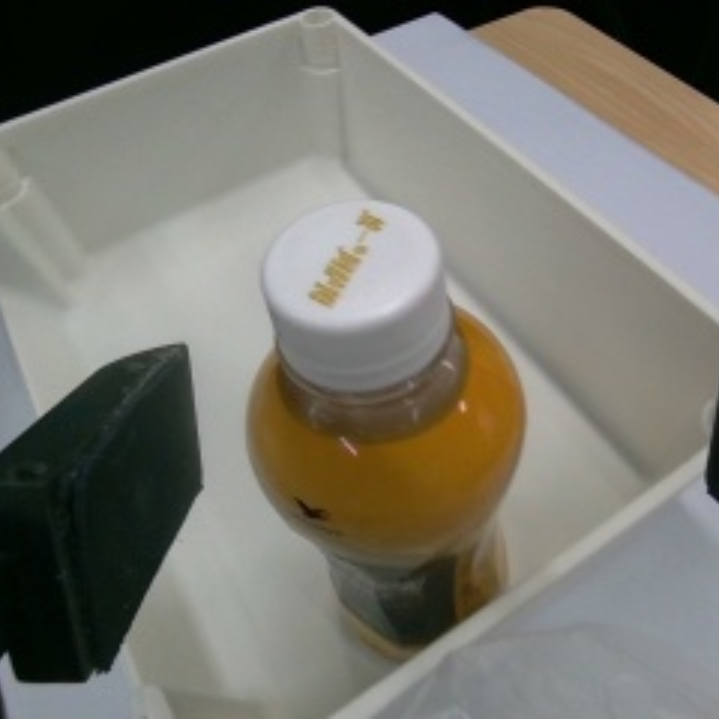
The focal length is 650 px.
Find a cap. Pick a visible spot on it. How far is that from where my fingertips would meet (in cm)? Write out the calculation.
Where the fingertips would meet: pixel (469, 396), depth ≈ 11.2 cm
Cap: pixel (358, 277), depth ≈ 10.1 cm
Ahead = object depth - fingertip depth = 10.1 - 11.2 = -1.1 cm
Right of the fingertips ≈ -1.8 cm
Down from the fingertips ≈ -1.9 cm
Total distance = √(ahead² + right² + down²) = √((-1.1)² + (-1.8)² + (-1.9)²) = 2.8 cm
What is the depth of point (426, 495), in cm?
12.3
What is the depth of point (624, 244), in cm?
22.3
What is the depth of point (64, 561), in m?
0.064
